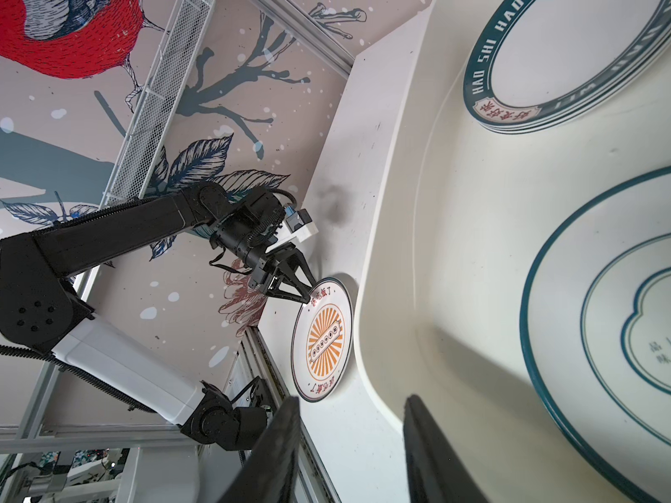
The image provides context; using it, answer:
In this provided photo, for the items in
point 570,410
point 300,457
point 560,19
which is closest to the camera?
point 570,410

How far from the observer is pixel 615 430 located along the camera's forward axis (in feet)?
0.529

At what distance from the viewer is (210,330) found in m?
0.769

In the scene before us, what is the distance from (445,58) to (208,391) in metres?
0.557

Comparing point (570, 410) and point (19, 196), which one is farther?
point (19, 196)

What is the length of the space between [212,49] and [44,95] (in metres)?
0.317

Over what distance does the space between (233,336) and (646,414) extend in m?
0.802

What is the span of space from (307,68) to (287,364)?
674 millimetres

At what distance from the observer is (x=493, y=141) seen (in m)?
0.297

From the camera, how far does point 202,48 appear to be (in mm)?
633

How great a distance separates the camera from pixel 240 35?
658 millimetres

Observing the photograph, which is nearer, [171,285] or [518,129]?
[518,129]

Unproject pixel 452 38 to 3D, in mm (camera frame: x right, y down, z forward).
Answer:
(140, -238, 326)

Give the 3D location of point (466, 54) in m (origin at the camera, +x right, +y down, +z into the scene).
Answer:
(0.161, -0.225, 0.332)

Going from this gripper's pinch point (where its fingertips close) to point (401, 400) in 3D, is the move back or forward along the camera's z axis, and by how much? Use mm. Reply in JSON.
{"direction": "forward", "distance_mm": 129}

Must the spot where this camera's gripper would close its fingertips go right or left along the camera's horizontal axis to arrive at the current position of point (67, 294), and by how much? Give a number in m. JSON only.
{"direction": "left", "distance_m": 0.343}

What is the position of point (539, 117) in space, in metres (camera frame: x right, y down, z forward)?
(0.175, -0.107, 0.230)

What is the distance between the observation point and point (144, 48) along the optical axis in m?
0.595

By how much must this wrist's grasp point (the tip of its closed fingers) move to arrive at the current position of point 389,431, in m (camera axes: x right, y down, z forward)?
(0.057, 0.138, 0.220)

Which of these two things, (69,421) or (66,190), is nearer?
(66,190)

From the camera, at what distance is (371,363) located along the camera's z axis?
0.819 ft

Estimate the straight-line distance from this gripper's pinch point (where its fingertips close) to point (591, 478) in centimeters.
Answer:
19.0

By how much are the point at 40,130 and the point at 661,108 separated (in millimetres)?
877

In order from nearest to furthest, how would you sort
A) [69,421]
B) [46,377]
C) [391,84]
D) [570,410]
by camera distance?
[570,410] → [391,84] → [46,377] → [69,421]

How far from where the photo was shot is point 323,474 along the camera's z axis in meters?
0.397

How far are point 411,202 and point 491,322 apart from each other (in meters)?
0.138

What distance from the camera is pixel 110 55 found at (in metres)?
0.577
